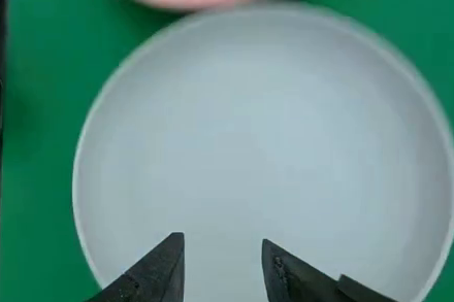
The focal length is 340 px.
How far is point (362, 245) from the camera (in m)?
0.167
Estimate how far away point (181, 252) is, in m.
0.091
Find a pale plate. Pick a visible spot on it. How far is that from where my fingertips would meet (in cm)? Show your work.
Where the fingertips would meet: pixel (218, 243), depth ~ 10.9 cm
Pale plate: pixel (268, 176), depth ~ 18.9 cm
Ahead = object depth - fingertip depth = 18.9 - 10.9 = 8.0 cm
Right of the fingertips ~ 3.6 cm
Down from the fingertips ~ -2.4 cm
Straight-line distance = sqrt(ahead**2 + right**2 + down**2) = sqrt(8.0**2 + 3.6**2 + (-2.4)**2) = 9.1 cm
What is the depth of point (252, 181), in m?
0.190
